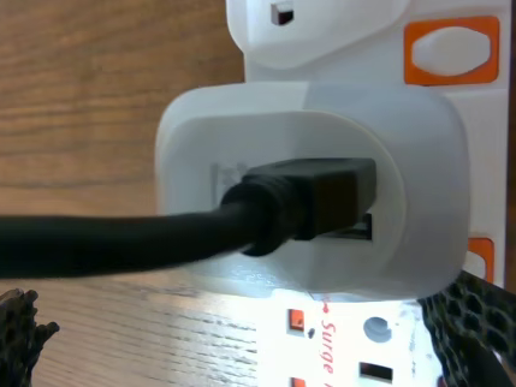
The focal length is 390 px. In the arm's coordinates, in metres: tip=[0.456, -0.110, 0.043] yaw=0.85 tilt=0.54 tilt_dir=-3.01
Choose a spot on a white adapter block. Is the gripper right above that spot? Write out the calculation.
White adapter block: at (195, 148)
Where the gripper would land: (277, 251)
Offset right in the image ~ -0.004 m
Offset up in the image ~ 0.039 m
Image right, in the arm's axes = (cos(yaw), sin(yaw)) = (cos(0.85), sin(0.85)) = (0.660, 0.751)
Image up, in the arm's axes = (-sin(yaw), cos(yaw)) = (-0.751, 0.660)
Move = offset right * image right + offset up * image up = -0.004 * (0.660, 0.751) + 0.039 * (-0.751, 0.660) = (-0.032, 0.023) m
Target = tip + move = (0.456, -0.110) + (-0.032, 0.023) = (0.424, -0.087) m
Length of the move = sqrt((-0.032)**2 + 0.023**2) = 0.039 m
Lined up (within 0.02 m)? 0.039 >= 0.02, so no
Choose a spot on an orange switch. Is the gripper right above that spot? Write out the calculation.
Orange switch: at (449, 51)
Where the gripper would land: (277, 251)
Offset right in the image ~ 0.049 m
Offset up in the image ~ 0.063 m
Image right, in the arm's axes = (cos(yaw), sin(yaw)) = (cos(0.85), sin(0.85)) = (0.660, 0.751)
Image up, in the arm's axes = (-sin(yaw), cos(yaw)) = (-0.751, 0.660)
Move = offset right * image right + offset up * image up = 0.049 * (0.660, 0.751) + 0.063 * (-0.751, 0.660) = (-0.015, 0.078) m
Target = tip + move = (0.456, -0.110) + (-0.015, 0.078) = (0.441, -0.032) m
Length of the move = sqrt((-0.015)**2 + 0.078**2) = 0.079 m
Lined up (within 0.02 m)? 0.079 >= 0.02, so no
